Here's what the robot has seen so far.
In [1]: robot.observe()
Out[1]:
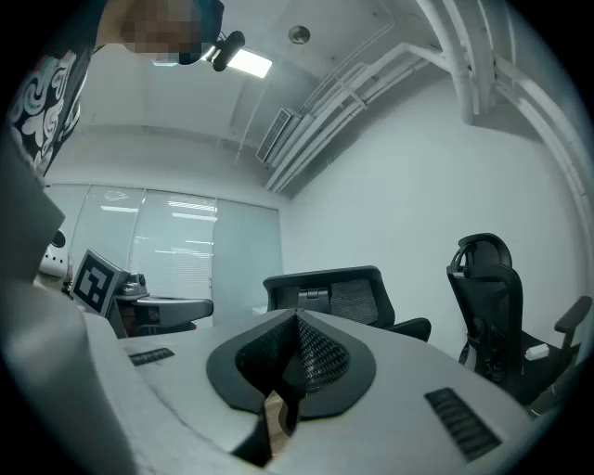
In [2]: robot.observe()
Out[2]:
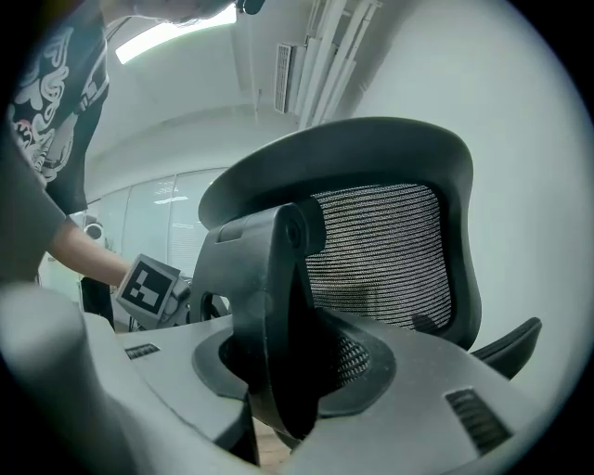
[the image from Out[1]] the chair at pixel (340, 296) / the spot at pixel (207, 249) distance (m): 1.88
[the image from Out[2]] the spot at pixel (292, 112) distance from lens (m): 1.48
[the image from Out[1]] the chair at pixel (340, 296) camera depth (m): 0.27
